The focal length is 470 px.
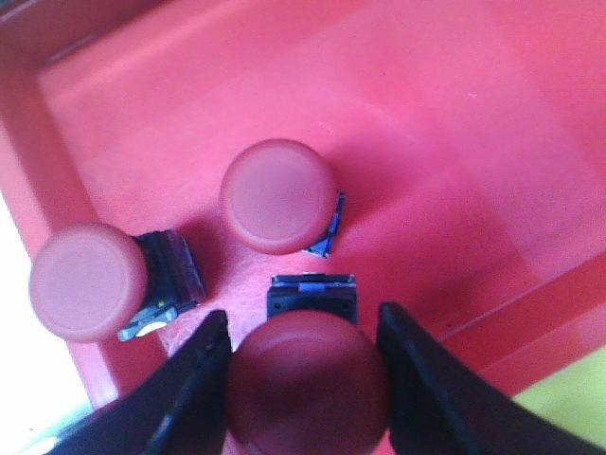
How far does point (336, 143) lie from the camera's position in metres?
0.226

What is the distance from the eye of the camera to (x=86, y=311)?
0.485 ft

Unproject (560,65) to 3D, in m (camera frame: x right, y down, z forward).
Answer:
(0.123, -0.071, 0.222)

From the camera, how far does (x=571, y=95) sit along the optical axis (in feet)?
0.719

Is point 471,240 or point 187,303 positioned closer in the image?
point 187,303

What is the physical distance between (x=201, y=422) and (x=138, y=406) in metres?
0.012

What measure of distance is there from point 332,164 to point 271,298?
12.1 centimetres

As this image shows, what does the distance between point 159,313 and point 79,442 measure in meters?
0.120

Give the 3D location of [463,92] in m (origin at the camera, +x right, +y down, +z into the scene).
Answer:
(0.078, -0.059, 0.224)

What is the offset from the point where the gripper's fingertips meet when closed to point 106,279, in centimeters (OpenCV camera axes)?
(-6.4, -1.2, 3.2)

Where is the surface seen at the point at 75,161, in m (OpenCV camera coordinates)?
(-0.114, -0.028, 0.238)

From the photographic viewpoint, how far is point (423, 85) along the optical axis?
22.6cm

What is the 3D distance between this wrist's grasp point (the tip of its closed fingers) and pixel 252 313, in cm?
10.6

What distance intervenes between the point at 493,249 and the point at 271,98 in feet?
0.419

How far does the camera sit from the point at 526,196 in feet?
0.703

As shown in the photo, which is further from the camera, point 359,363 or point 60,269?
point 60,269

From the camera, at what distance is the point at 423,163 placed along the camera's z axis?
221mm

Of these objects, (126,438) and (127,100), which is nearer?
(126,438)

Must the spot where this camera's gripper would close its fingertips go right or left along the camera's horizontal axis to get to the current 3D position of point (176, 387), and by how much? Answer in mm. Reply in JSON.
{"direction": "left", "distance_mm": 24}

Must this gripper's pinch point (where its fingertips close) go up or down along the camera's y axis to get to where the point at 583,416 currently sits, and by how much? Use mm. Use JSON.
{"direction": "down", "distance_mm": 54}

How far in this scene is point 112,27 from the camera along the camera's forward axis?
9.59 inches

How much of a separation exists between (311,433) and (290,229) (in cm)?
6.7

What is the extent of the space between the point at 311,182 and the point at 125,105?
0.451 feet

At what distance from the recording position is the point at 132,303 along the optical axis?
14.9cm

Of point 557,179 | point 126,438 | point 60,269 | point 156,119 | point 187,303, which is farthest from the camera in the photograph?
point 156,119

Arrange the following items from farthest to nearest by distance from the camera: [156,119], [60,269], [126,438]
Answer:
[156,119]
[60,269]
[126,438]

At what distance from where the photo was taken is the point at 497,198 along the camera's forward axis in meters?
0.215
